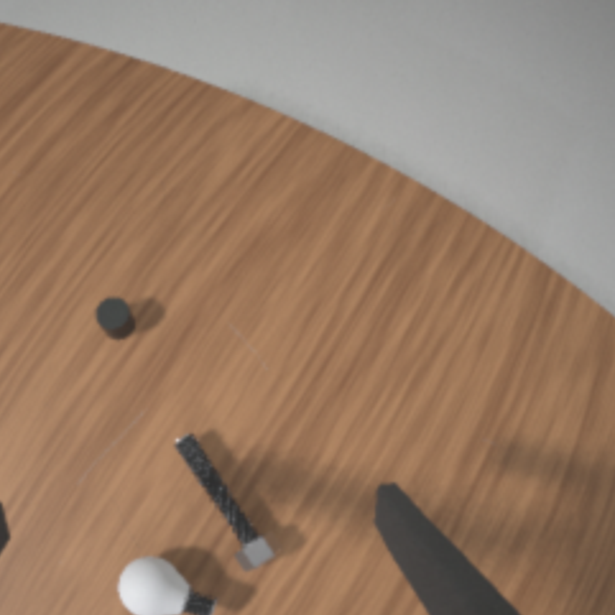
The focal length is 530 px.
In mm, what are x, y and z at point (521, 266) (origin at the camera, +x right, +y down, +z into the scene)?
(112, -25, 267)

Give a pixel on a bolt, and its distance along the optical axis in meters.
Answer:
(218, 491), 0.196 meters

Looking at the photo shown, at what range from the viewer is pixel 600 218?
49.74 inches

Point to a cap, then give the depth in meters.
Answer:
[116, 317], 0.216 meters

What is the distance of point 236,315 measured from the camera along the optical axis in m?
0.237

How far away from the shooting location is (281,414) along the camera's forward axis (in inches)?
8.76

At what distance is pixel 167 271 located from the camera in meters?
0.242

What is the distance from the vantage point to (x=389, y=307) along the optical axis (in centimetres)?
24.8

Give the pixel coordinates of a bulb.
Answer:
(162, 590)

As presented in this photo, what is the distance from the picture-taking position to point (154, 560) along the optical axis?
178 millimetres

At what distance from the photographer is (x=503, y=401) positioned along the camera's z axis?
23.8 cm

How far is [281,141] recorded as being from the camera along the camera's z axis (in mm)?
279

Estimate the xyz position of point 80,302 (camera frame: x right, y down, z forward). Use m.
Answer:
(-0.104, -0.005, 0.232)
